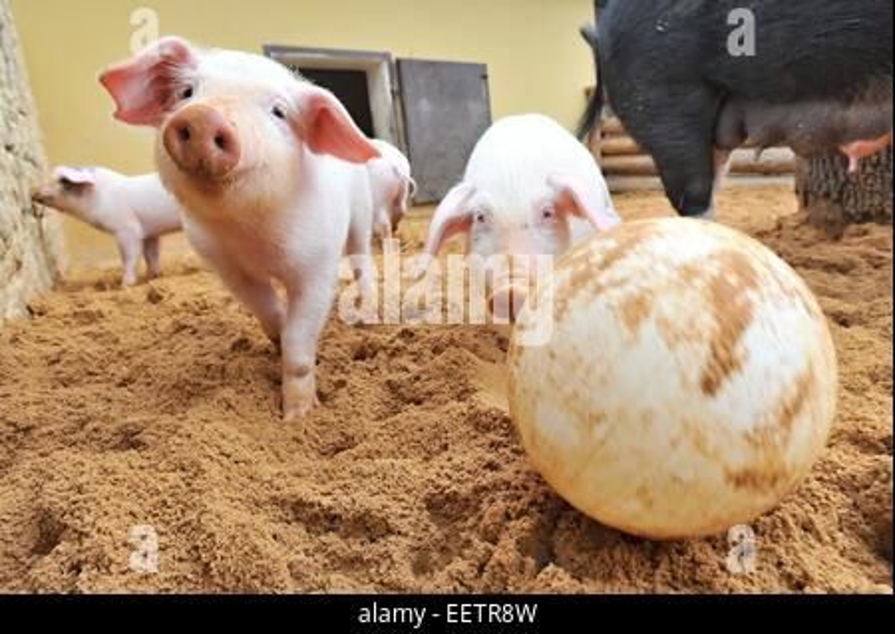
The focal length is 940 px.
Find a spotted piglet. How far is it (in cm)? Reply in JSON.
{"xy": [116, 211], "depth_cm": 227.5}
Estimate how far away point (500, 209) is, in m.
1.323
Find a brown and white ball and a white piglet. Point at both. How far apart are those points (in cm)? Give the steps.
Brown and white ball: pixel (673, 378), depth ≈ 83.0 cm
White piglet: pixel (257, 185), depth ≈ 112.0 cm
Gap across the image ≈ 47.5 cm
Depth gap = 112.0 - 83.0 = 29.0 cm
Total distance = sqrt(gap across the image^2 + depth gap^2) = sqrt(47.5^2 + 29.0^2) = 55.7 cm
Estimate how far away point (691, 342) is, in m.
0.835
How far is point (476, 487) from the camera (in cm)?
100.0
